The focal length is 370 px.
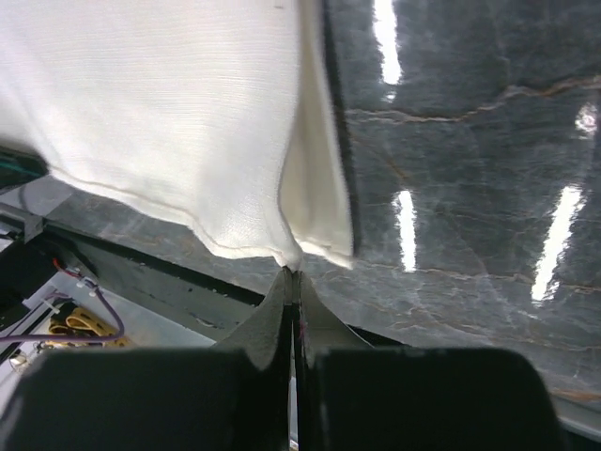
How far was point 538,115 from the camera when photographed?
3.35 inches

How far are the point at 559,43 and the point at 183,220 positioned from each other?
0.186 metres

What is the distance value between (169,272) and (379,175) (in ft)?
0.805

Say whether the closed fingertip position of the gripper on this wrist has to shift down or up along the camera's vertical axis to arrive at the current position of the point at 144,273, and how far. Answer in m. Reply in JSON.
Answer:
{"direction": "down", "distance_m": 0.025}

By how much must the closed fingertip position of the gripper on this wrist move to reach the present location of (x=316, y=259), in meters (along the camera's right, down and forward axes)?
(0.011, -0.004, 0.032)

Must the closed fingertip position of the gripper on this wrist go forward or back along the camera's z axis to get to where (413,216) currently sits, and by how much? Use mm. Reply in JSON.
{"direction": "back", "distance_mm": 21}

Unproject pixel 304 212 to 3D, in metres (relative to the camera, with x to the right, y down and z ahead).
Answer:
(0.002, -0.006, 0.154)

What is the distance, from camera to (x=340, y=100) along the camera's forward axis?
0.108m

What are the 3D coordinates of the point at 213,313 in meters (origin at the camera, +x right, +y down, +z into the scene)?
(-0.076, 0.078, 0.329)

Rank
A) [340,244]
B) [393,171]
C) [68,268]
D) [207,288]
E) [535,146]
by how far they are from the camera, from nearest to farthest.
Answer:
1. [535,146]
2. [393,171]
3. [340,244]
4. [207,288]
5. [68,268]

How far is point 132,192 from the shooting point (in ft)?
0.711

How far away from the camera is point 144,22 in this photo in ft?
0.397

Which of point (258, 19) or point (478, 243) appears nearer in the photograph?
point (258, 19)

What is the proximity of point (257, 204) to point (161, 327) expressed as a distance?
39.3 cm

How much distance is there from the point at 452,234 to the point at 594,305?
0.162ft

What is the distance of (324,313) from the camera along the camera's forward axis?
9.8 centimetres

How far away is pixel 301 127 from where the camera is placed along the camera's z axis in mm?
122

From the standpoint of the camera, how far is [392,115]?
0.104 meters

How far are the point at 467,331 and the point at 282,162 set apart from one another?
110 mm

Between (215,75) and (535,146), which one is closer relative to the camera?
(535,146)

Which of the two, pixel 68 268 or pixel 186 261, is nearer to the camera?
pixel 186 261

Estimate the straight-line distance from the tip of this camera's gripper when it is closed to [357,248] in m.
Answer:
0.031

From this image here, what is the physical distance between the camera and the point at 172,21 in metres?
0.115

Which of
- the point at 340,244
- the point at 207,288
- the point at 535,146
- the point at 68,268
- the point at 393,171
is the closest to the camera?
the point at 535,146

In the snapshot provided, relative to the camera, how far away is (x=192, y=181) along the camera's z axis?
178 mm

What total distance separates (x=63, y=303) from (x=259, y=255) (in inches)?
31.31

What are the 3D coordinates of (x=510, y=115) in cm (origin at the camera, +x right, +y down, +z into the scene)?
(5.1, -2.7, 8.8)
